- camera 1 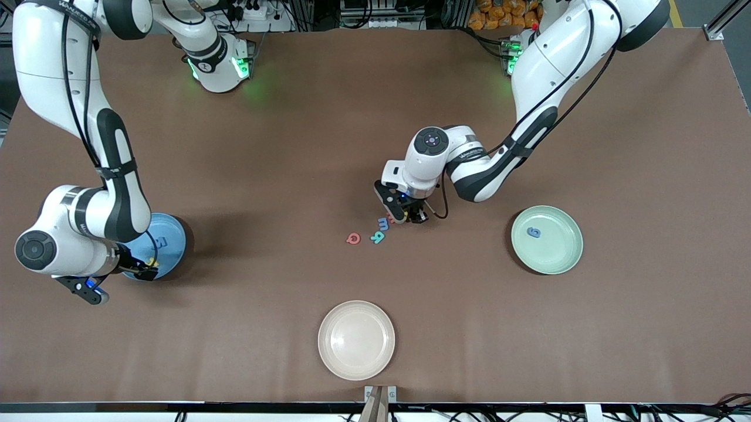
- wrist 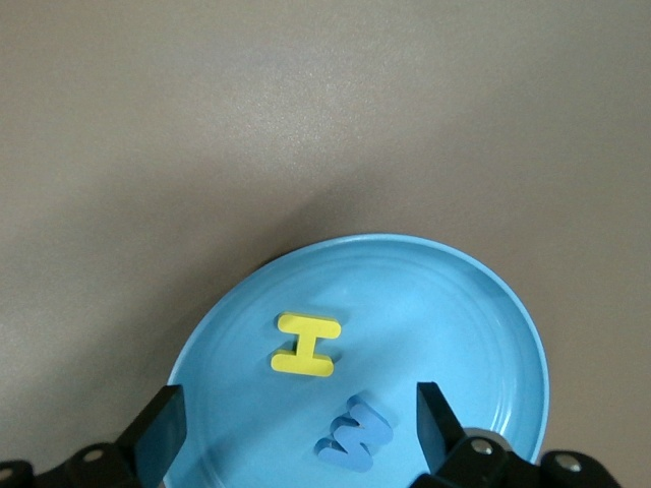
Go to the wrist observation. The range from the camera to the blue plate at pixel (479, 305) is 20.7 centimeters.
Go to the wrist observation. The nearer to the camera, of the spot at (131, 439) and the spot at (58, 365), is the spot at (131, 439).
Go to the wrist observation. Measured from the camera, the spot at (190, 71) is 17.8 centimeters away.
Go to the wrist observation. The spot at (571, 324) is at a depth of 23.3 centimeters.
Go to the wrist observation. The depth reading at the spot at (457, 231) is 21.1 centimeters.
